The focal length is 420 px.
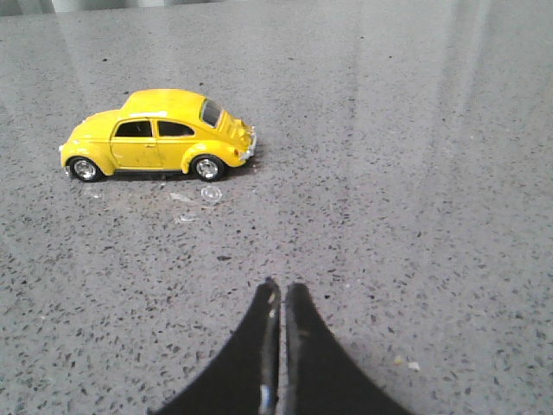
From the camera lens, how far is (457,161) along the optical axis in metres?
0.244

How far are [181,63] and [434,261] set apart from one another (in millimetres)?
305

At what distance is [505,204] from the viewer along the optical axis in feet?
0.695

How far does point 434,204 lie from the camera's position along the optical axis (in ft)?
0.703

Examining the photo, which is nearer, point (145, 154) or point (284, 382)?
point (284, 382)

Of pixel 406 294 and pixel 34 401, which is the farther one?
pixel 406 294

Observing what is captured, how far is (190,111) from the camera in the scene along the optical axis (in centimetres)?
22.8

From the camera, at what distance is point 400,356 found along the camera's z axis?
0.149 meters

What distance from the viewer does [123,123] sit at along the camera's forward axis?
0.748ft

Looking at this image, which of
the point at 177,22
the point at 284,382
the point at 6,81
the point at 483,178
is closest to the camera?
the point at 284,382

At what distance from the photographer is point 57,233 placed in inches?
8.27

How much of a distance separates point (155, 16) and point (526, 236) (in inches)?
19.58

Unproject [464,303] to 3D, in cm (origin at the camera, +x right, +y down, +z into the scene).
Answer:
(7.2, 4.1, 16.6)

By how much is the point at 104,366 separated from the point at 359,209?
131mm

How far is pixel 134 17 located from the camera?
53.4cm

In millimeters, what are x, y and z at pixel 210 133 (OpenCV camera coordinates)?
(-37, -35, 228)

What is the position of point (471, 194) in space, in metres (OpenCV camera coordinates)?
(0.099, -0.002, 0.219)

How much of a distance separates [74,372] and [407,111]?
0.816ft

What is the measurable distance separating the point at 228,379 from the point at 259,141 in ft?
0.697

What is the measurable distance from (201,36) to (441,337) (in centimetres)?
40.6

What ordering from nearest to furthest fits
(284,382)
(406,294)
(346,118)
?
(284,382) → (406,294) → (346,118)

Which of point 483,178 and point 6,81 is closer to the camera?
point 483,178

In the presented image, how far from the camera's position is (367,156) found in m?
0.253
